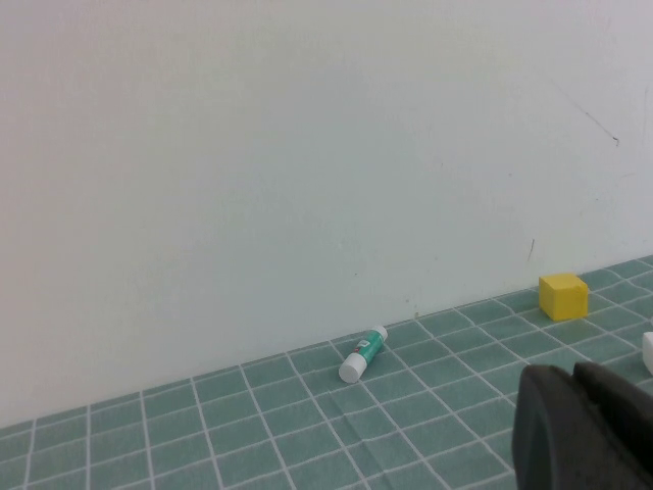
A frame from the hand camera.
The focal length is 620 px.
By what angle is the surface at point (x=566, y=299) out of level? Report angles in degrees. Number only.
89

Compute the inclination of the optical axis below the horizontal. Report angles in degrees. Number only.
18

